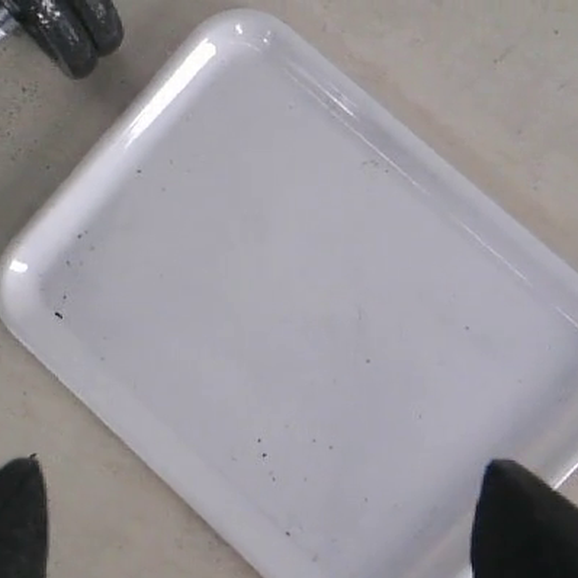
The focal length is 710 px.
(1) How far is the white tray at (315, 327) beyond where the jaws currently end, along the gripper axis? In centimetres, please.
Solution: Looks like 21.0 cm.
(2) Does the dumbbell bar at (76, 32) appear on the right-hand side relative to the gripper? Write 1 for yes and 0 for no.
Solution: 0
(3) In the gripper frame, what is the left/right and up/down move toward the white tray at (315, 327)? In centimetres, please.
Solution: To line the gripper up with the white tray at (315, 327) in its own frame, it should move 2.4 cm to the right and 4.8 cm down.
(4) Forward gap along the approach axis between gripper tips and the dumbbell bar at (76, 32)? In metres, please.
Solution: 0.204 m.
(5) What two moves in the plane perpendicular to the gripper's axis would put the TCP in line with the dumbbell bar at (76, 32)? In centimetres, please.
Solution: The alignment correction needed for the dumbbell bar at (76, 32) in the tool frame is 7.3 cm to the left and 7.8 cm up.
